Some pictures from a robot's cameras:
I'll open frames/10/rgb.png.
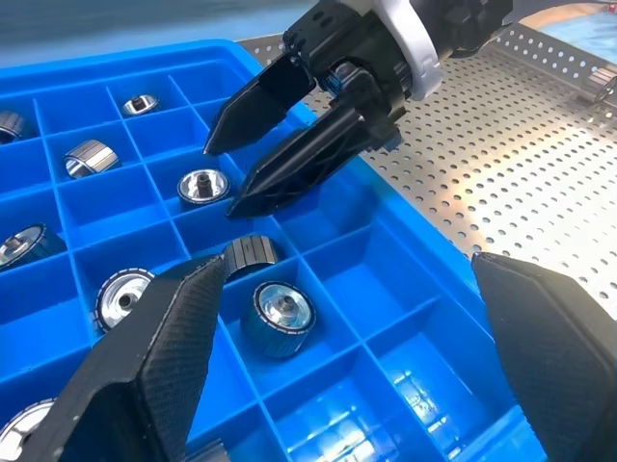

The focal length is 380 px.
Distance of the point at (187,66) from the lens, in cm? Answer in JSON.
{"estimate_cm": 32.6}
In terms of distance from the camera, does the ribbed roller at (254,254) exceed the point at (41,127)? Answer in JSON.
{"estimate": false}
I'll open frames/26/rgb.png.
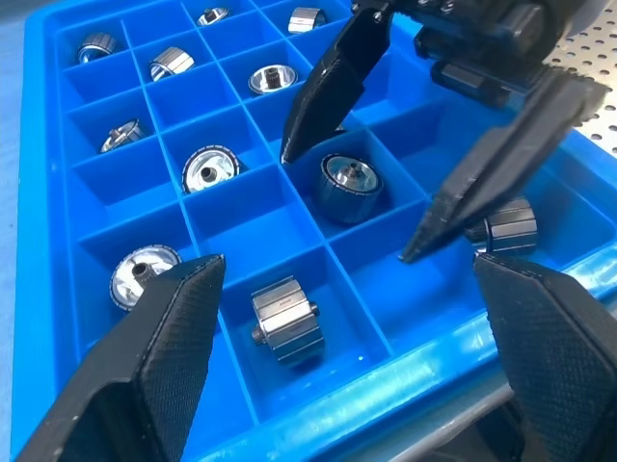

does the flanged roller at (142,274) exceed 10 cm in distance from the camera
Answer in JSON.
{"estimate": true}
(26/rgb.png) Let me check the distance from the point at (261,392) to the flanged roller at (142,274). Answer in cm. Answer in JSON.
{"estimate_cm": 7.4}
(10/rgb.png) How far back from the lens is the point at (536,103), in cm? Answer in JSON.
{"estimate_cm": 44.9}
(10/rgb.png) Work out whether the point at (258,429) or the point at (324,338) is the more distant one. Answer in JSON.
{"estimate": "point at (324,338)"}
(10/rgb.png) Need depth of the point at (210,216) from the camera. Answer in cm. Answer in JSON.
{"estimate_cm": 22.6}
